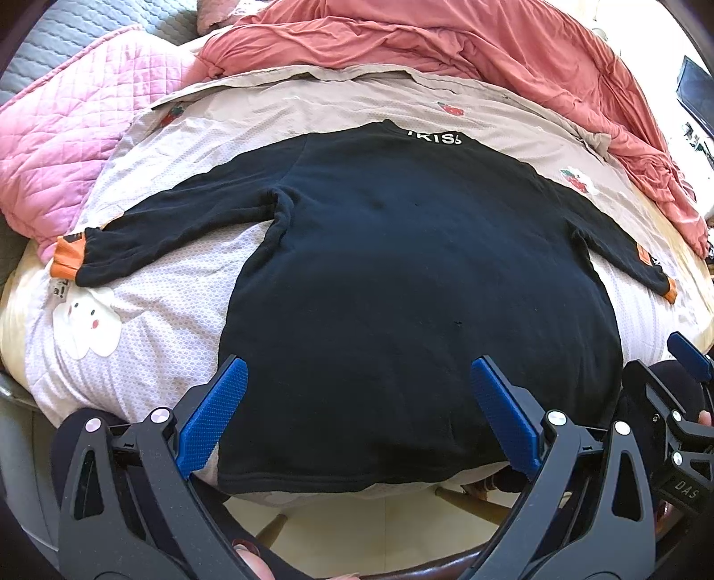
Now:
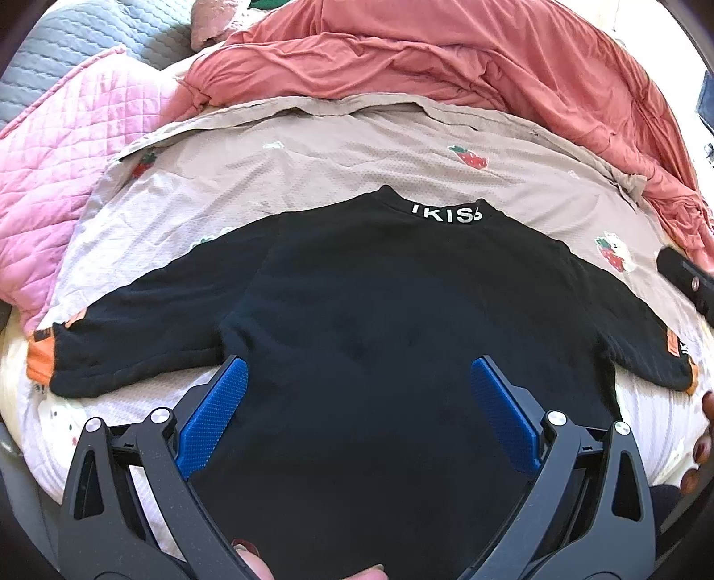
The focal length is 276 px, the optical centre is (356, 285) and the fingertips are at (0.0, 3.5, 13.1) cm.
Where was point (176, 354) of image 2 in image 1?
[226, 213]
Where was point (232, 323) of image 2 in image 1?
[279, 187]
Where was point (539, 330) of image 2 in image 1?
[516, 211]
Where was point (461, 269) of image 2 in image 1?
[448, 168]
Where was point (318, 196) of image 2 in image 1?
[334, 126]
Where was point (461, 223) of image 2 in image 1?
[445, 143]
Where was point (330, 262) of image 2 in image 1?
[350, 158]
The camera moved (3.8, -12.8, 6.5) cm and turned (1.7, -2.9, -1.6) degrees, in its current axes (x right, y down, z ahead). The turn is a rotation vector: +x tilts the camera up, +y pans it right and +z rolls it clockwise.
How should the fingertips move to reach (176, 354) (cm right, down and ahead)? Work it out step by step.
In image 1: (226, 213)
Lens distortion: too large to triangulate
Depth ≈ 19.5 cm
Right of the camera ≈ -15.5 cm
Down from the camera ≈ 6.0 cm
From the fingertips = (right, down, depth) − fingertips = (-15.5, 6.0, 19.5) − (0.0, 3.5, 13.1) = (-15.5, 2.5, 6.4) cm
Between the fingers? no
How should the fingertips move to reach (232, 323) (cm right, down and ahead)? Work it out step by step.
In image 1: (279, 187)
Lens distortion: too large to triangulate
Depth ≈ 21.2 cm
Right of the camera ≈ -10.3 cm
Down from the camera ≈ 3.2 cm
From the fingertips = (right, down, depth) − fingertips = (-10.3, 3.2, 21.2) − (0.0, 3.5, 13.1) = (-10.3, -0.3, 8.1) cm
Between the fingers? no
